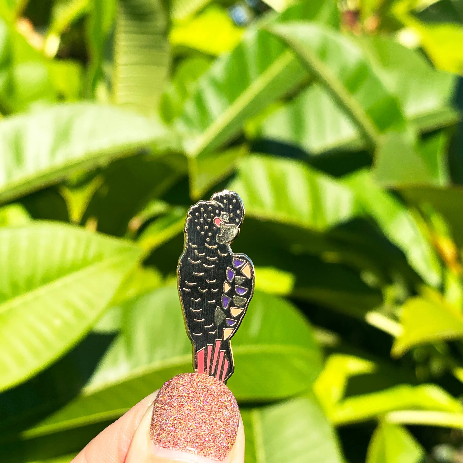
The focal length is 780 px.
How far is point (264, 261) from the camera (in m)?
0.181
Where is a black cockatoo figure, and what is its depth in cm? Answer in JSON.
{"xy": [214, 281], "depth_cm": 12.5}
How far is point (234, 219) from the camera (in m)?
0.124
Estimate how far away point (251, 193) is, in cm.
17.4
